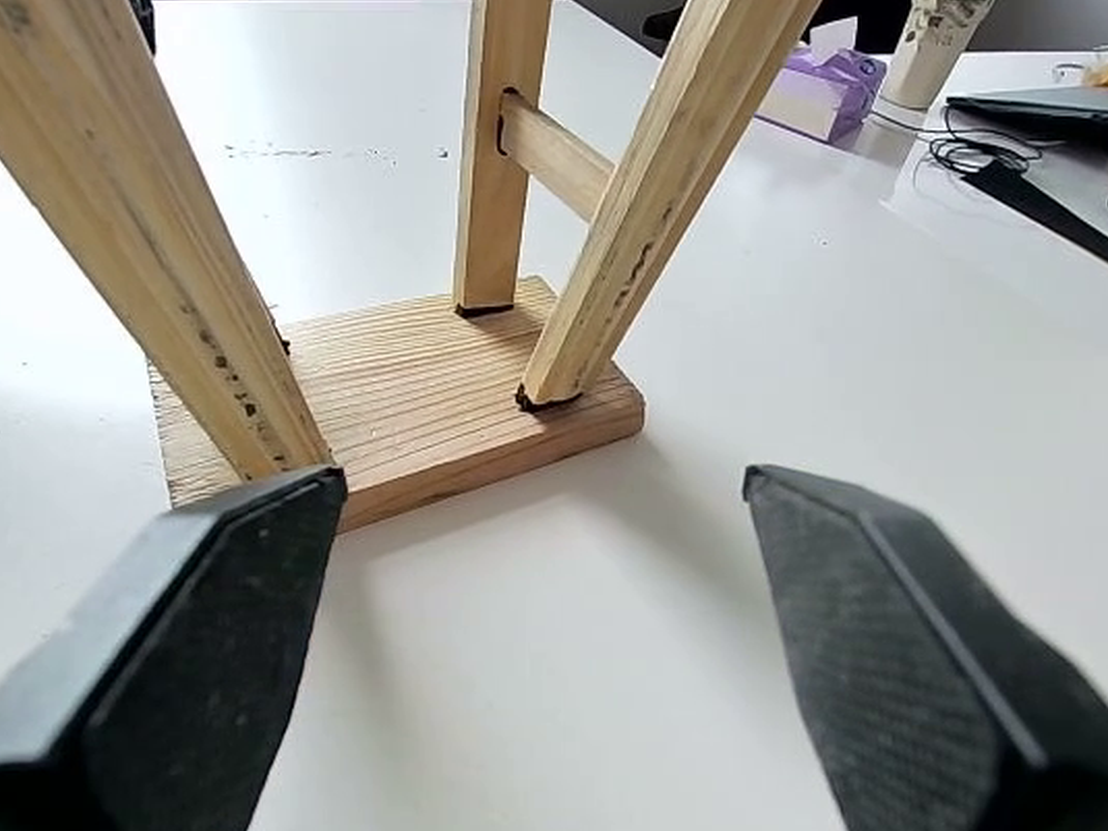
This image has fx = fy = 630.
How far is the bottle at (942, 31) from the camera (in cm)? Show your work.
Actual span ~ 7.7 cm
Edge pixels: (910, 12), (966, 46)
Span in pixels = sqrt((966 - 910)**2 + (46 - 12)**2) = 66 px
Distance = focal length * actual span / span in pixels = 630 * 7.7 / 66 = 73.5 cm
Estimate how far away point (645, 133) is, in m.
0.205
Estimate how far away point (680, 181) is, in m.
0.214
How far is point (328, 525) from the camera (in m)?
0.098
